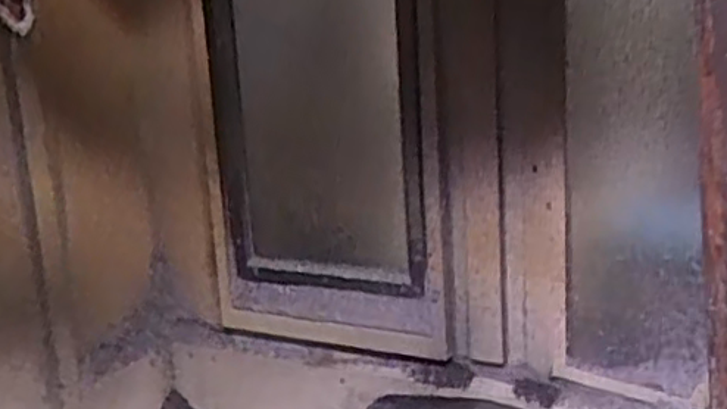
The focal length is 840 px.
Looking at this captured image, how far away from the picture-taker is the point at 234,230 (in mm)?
2384

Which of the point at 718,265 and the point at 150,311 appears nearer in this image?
the point at 718,265

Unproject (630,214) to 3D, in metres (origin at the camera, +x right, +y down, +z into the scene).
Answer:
(0.557, 0.020, 1.761)

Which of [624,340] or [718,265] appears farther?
[624,340]

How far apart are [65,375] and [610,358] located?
1.407 m

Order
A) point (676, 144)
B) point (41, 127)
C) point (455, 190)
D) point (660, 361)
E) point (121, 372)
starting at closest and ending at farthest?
point (676, 144) < point (660, 361) < point (455, 190) < point (41, 127) < point (121, 372)

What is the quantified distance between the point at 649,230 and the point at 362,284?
75.5 centimetres

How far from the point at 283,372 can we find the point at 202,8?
107.0 cm

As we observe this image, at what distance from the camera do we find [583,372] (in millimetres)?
1881

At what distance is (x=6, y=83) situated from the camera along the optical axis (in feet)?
6.803

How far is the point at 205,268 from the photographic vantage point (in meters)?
2.516

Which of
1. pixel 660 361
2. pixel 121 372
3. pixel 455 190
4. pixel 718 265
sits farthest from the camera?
pixel 121 372

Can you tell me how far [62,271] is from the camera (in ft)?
7.498

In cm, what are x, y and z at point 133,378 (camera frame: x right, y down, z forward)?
(-66.6, 50.3, 246.4)

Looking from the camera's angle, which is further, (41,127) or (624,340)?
(41,127)

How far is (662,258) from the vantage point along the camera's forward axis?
1.656 m

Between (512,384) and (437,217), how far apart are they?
44.4cm

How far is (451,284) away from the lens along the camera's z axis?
202.7 centimetres

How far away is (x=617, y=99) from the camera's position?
1.672 m

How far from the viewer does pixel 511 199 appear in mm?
1927

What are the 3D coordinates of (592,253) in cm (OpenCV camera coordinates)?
(50.0, 10.7, 184.8)

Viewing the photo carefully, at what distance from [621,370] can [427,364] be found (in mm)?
517

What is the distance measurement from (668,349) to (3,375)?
5.079ft
